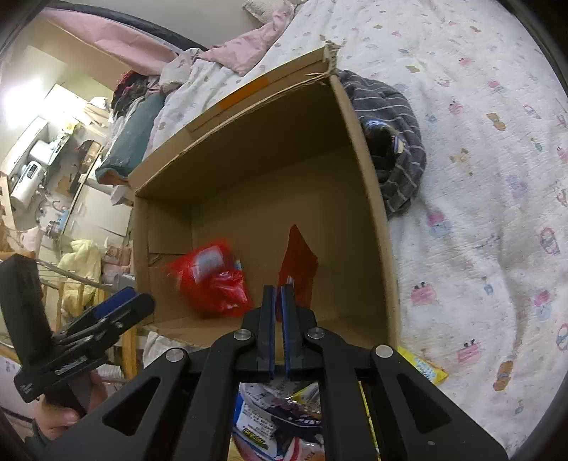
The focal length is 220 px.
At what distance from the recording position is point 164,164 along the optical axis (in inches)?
12.16

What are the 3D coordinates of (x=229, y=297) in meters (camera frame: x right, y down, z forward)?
(-0.055, 0.075, 0.257)

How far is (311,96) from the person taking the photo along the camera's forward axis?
0.135 metres

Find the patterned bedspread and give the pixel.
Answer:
[480, 177]

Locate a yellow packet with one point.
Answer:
[426,368]

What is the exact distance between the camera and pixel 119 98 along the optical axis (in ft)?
2.163

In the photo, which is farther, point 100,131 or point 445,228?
point 100,131

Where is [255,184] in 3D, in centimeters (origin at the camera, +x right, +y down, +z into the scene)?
(-2.5, -6.4, 26.8)

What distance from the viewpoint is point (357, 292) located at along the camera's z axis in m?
0.187

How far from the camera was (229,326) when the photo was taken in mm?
216

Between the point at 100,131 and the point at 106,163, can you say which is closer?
the point at 106,163

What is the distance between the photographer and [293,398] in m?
0.115

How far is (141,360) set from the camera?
1165 millimetres

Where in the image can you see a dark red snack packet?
(298, 268)

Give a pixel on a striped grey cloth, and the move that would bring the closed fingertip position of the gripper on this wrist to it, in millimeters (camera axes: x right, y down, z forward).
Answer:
(397, 142), offset (99, -113, 20)

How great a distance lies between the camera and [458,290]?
13.2cm

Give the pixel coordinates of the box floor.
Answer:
(270,198)

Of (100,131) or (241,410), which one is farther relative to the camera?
(100,131)

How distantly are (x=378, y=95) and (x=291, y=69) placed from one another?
0.141m

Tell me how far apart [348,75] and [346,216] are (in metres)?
0.212

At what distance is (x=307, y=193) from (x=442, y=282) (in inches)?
6.39

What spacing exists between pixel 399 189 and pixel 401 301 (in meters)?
0.098
